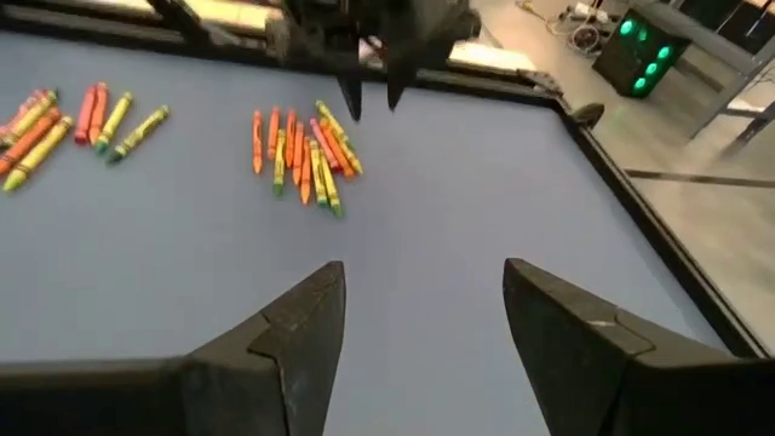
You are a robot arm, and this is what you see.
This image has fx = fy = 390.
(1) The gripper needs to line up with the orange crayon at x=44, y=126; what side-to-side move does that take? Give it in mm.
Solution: It comes to 308 millimetres to the left.
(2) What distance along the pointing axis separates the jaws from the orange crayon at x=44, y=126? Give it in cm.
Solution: 24.8 centimetres.
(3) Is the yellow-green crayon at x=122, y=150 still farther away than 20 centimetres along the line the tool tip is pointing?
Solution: Yes.
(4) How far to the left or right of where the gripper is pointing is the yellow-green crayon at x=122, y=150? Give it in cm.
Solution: That's 24.1 centimetres to the left.
